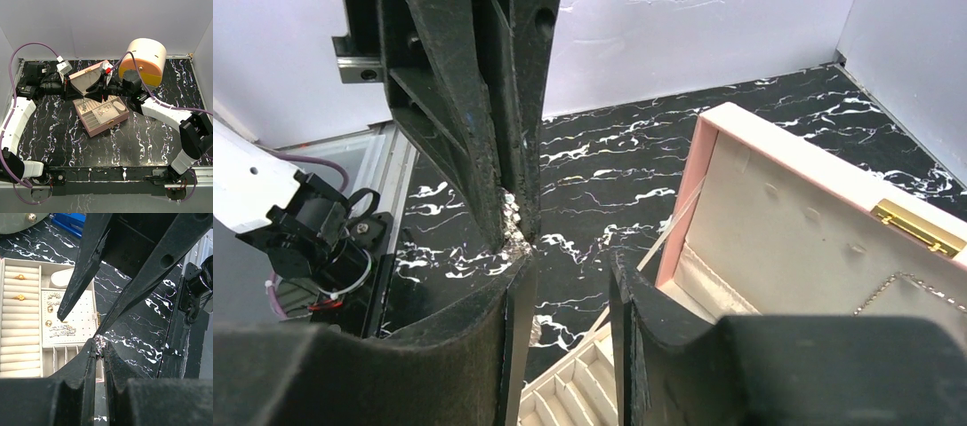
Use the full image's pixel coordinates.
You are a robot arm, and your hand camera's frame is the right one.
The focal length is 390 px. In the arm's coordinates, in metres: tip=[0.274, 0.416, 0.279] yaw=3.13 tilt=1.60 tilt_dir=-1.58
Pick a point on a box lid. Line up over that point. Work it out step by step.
Box lid: pixel (782, 169)
Where the gripper would land: (608, 401)
Error right in the picture ≈ 0.108 m
Error up in the picture ≈ 0.067 m
Picture right, in the arm's axes = (cos(yaw), sin(yaw)) = (cos(3.13), sin(3.13)) = (-1.000, 0.012)
Picture up, in the arm's axes = (-sin(yaw), cos(yaw)) = (-0.012, -1.000)
Move = error right × picture right + error up × picture up = 0.108 × (-1.000, 0.012) + 0.067 × (-0.012, -1.000) = (-0.109, -0.066) m
New position = tip + move = (0.274, 0.416) + (-0.109, -0.066) = (0.165, 0.350) m
Length of the move = √((-0.109)² + (-0.066)²) = 0.127 m
Already lined up (within 0.02 m)? 0.127 ≥ 0.02, so no
